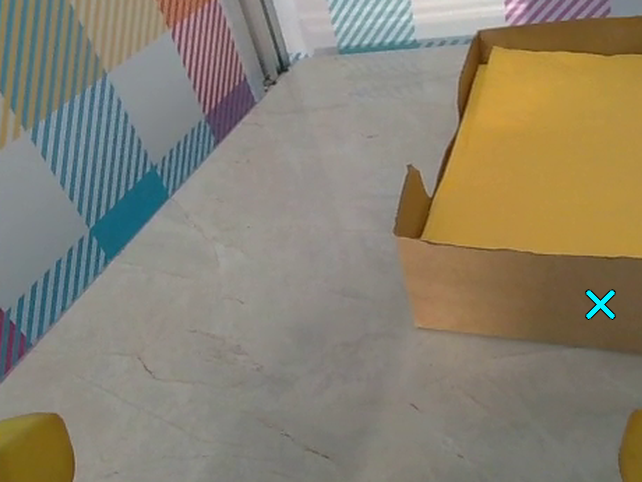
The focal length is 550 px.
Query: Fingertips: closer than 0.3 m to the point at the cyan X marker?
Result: yes
